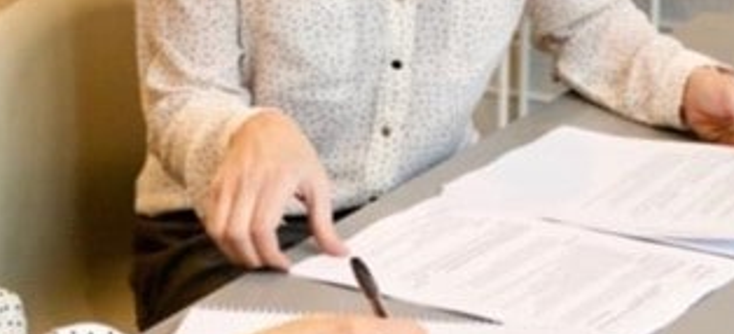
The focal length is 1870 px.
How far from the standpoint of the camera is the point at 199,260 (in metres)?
1.66

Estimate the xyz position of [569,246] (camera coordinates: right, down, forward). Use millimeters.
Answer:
(153, 60, 1414)

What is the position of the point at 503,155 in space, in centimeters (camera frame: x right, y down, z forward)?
(12, -1, 162)

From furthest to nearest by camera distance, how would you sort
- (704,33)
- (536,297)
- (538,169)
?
(704,33) → (538,169) → (536,297)

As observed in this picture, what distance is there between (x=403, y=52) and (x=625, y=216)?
0.32 meters

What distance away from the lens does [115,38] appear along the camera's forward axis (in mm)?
1774

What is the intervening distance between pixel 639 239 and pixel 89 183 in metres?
0.59

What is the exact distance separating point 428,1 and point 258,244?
419 millimetres

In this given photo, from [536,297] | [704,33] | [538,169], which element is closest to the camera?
[536,297]

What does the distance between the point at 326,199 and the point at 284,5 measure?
11.5 inches

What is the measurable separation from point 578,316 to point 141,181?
0.58 metres

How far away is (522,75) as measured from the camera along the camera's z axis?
113 inches

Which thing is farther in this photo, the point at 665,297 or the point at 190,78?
the point at 190,78

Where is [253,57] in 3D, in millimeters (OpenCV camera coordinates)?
(-101, -98, 1669)

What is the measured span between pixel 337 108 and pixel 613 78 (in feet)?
0.89

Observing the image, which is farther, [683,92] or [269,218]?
[683,92]

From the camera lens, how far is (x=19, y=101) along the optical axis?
1674mm

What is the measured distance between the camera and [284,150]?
1432 mm

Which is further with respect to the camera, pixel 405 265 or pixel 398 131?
pixel 398 131

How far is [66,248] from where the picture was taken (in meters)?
1.77

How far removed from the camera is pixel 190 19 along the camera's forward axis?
1.62m

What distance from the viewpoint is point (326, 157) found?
1.71 meters

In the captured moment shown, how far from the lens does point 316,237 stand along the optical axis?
1.41 m
